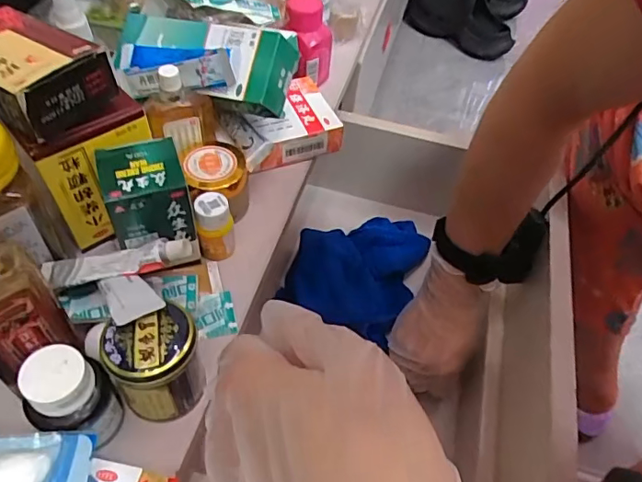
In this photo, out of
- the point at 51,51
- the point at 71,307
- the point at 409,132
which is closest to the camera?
the point at 51,51

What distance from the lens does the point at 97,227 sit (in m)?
0.39

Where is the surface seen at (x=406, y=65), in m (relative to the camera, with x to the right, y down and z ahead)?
(0.189, -0.386, 1.145)

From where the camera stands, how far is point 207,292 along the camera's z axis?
0.38m

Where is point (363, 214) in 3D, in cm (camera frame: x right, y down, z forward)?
(5.8, -3.5, 70.1)

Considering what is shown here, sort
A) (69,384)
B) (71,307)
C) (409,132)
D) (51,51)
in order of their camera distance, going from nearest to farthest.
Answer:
(69,384) < (51,51) < (71,307) < (409,132)

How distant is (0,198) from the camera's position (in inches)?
12.46

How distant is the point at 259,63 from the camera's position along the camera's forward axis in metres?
0.40

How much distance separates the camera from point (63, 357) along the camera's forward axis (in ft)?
0.89

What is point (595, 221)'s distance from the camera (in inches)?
20.00

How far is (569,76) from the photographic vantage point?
0.33m

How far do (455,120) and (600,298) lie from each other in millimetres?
664

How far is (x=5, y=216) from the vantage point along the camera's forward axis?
0.32 m

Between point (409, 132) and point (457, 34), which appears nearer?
point (409, 132)

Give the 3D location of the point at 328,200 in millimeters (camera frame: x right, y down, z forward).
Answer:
(10, -54, 698)

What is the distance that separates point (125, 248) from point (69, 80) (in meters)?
0.11

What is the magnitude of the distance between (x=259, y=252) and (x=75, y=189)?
0.487 feet

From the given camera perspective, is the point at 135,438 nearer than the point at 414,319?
Yes

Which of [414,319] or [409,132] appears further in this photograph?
[409,132]

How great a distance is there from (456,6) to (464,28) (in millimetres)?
69

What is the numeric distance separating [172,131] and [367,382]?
299 mm

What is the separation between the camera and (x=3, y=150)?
307 millimetres

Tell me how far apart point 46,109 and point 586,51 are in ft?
1.07
